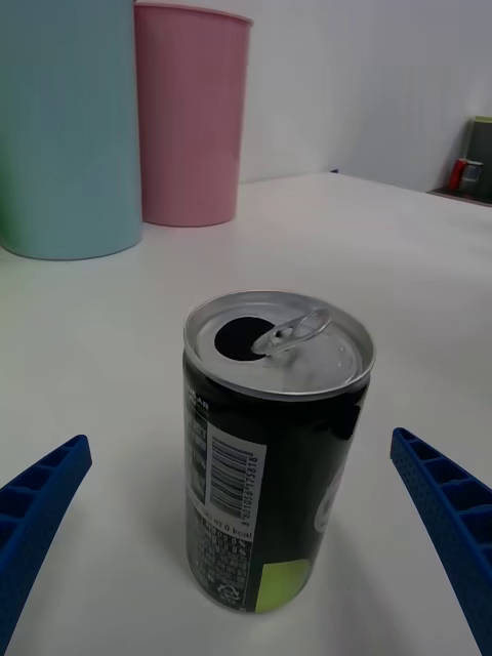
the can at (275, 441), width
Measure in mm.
47mm

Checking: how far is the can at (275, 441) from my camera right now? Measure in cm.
9.7cm

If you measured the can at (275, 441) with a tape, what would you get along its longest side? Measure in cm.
11.2cm

